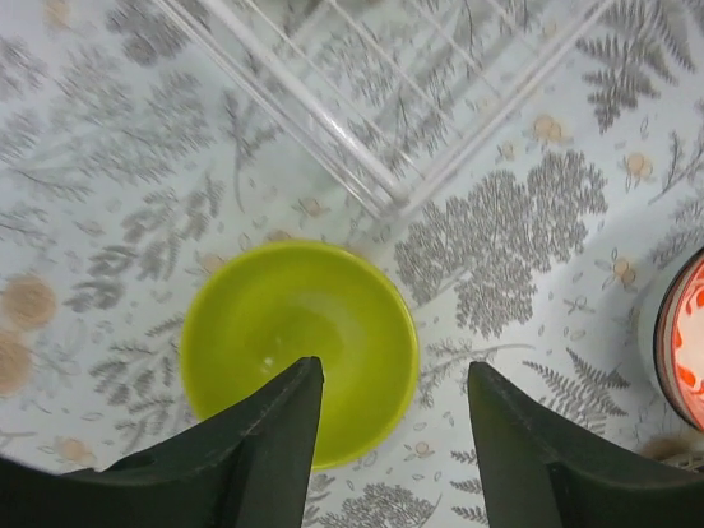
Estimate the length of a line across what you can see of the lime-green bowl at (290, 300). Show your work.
Real size ≈ 10.8 cm
Edge pixels: (195, 299), (410, 395)
Size in pixels = √((410 − 195)² + (395 − 299)²) = 235 px
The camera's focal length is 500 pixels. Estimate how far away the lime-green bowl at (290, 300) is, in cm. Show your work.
Depth = focal length × real size ÷ size in pixels = 500 × 10.8 ÷ 235 = 23.0 cm
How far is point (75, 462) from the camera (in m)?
0.292
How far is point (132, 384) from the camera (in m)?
0.287
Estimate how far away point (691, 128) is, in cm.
29.1
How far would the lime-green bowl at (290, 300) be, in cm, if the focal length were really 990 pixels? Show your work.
Depth = focal length × real size ÷ size in pixels = 990 × 10.8 ÷ 235 = 45.5 cm
